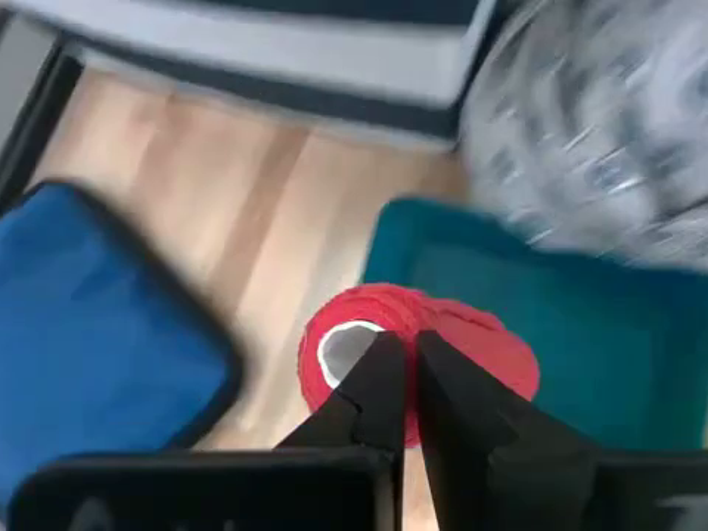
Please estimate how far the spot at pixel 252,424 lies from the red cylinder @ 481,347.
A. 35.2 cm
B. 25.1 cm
B
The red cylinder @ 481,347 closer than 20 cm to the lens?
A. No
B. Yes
B
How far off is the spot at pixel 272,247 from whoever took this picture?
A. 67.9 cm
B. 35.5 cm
B
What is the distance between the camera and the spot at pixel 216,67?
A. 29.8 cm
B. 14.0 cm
A
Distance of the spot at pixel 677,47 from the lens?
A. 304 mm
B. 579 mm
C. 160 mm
C
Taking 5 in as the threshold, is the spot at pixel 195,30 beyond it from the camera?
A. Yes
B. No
A
